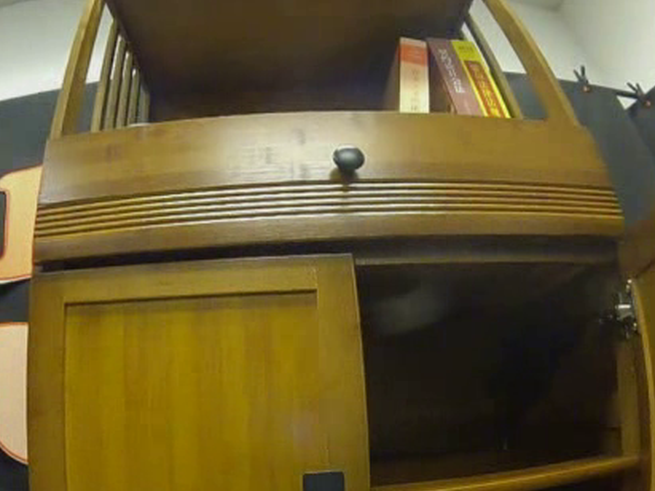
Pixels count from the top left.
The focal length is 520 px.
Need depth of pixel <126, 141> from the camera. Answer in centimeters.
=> 46.3
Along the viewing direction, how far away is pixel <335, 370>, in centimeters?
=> 38.3
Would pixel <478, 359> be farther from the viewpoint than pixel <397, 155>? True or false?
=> True
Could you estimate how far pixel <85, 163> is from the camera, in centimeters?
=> 44.7
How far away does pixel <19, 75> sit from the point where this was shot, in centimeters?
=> 170.9
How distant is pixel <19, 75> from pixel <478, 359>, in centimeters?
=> 200.2
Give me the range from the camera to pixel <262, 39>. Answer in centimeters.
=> 84.6
